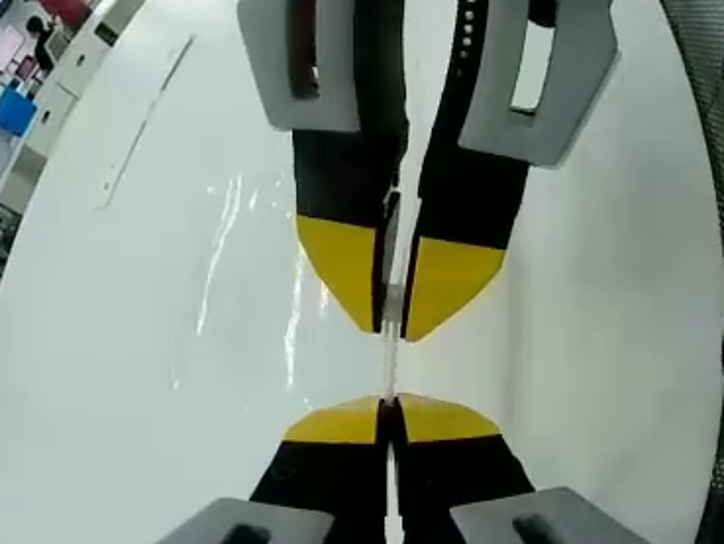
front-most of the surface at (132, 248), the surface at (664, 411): the surface at (664, 411)
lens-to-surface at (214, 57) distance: 44 cm
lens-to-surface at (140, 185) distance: 41 cm
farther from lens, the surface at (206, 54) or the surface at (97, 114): the surface at (97, 114)
